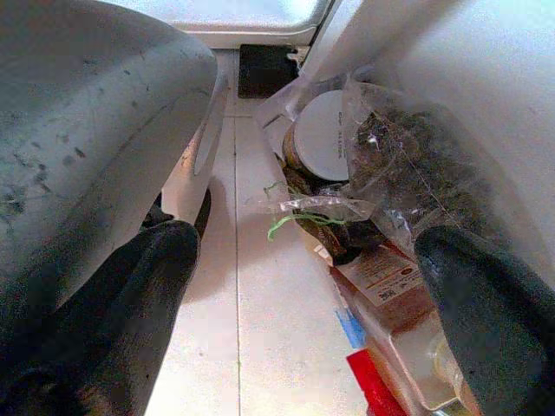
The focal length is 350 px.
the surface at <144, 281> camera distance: 69mm.
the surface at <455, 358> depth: 89mm.
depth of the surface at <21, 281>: 67mm.
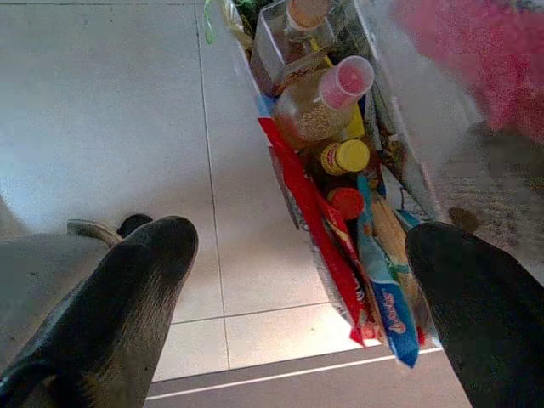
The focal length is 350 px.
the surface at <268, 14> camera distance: 350mm.
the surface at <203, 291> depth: 660mm.
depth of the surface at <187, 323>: 663mm.
